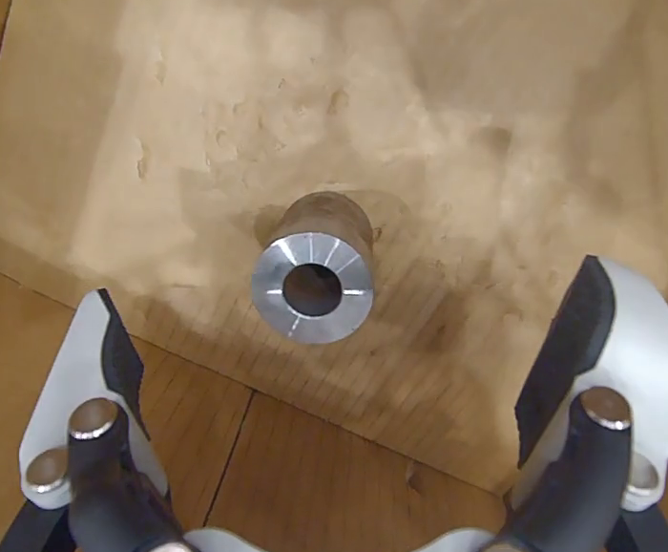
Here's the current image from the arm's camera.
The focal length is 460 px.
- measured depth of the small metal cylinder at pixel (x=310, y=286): 15.2 centimeters
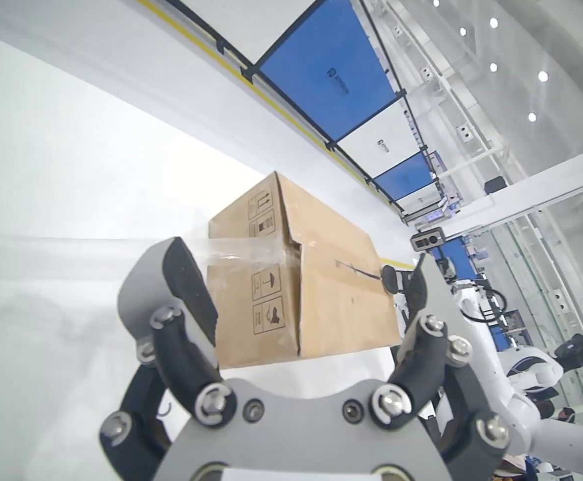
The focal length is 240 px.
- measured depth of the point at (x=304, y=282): 26.5 centimeters
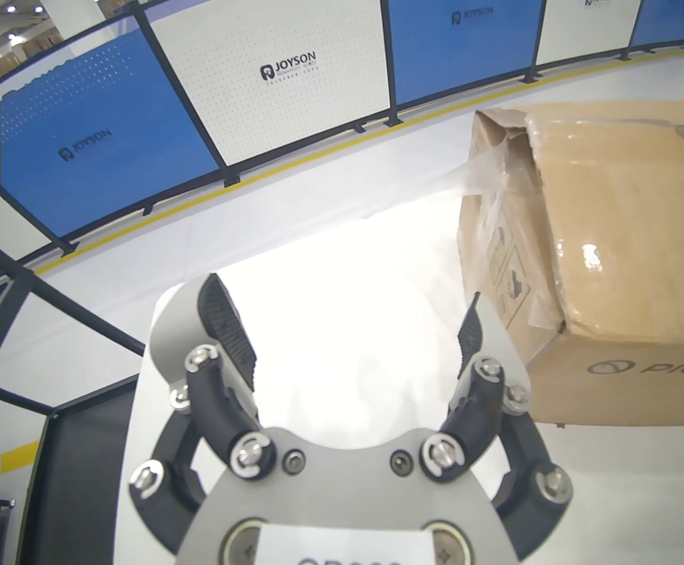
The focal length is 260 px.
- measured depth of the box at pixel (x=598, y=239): 12.2 centimeters
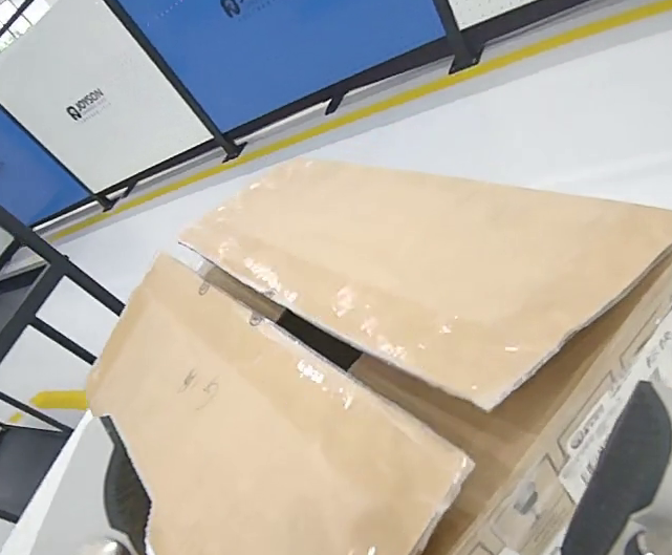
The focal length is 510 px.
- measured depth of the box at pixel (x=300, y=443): 19.7 centimeters
